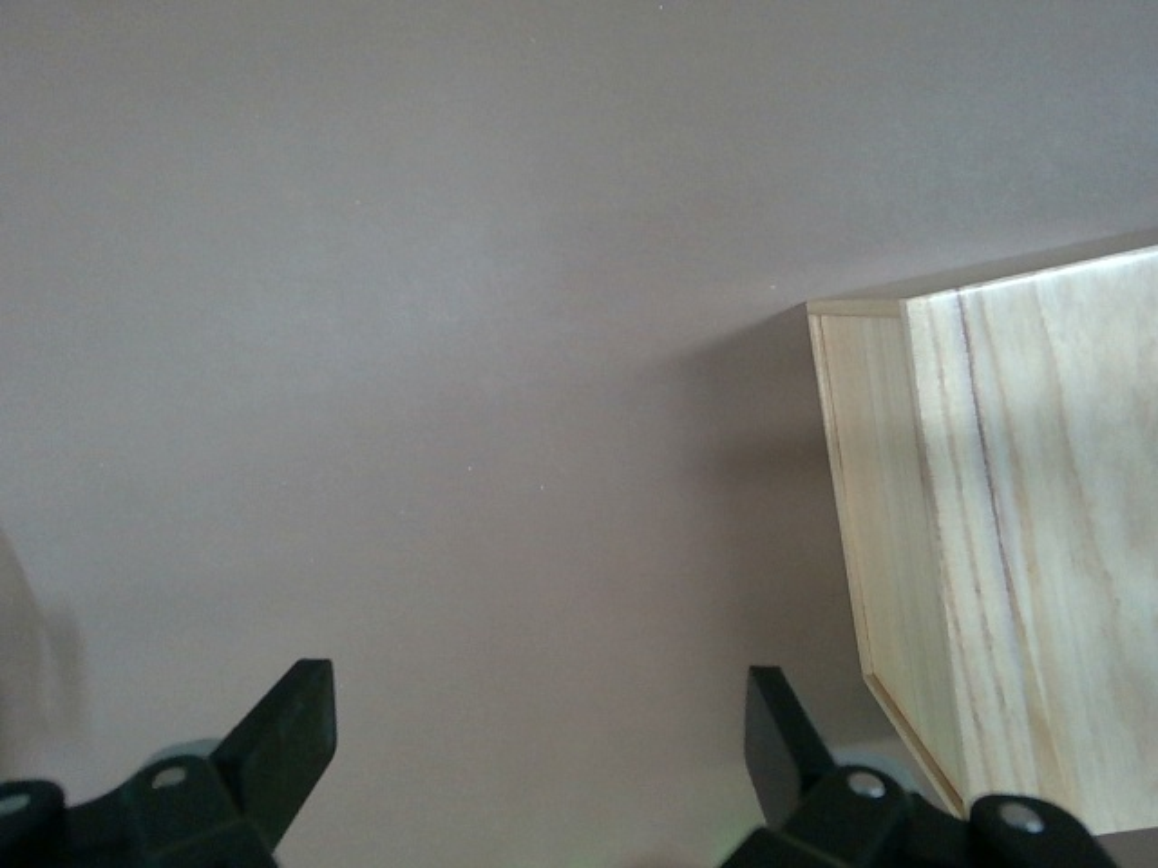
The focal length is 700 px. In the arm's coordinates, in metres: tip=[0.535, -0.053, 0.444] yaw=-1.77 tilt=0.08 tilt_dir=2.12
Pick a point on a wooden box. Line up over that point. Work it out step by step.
Wooden box: at (990, 407)
Spot straight below the gripper: (604, 437)
Offset right in the picture ≈ 0.217 m
Offset up in the picture ≈ 0.044 m
Picture right, in the arm's axes = (cos(yaw), sin(yaw)) = (cos(-1.77), sin(-1.77)) = (-0.198, -0.980)
Picture up, in the arm's axes = (-sin(yaw), cos(yaw)) = (0.980, -0.198)
Move = offset right * picture right + offset up * picture up = 0.217 * (-0.198, -0.980) + 0.044 * (0.980, -0.198) = (0.000, -0.221) m
New position = tip + move = (0.535, -0.053) + (0.000, -0.221) = (0.535, -0.274) m
Distance to move = sqrt(0.000^2 + (-0.221)^2) = 0.221 m
Lined up before moving (within 0.02 m)? 0.221 >= 0.02, so no
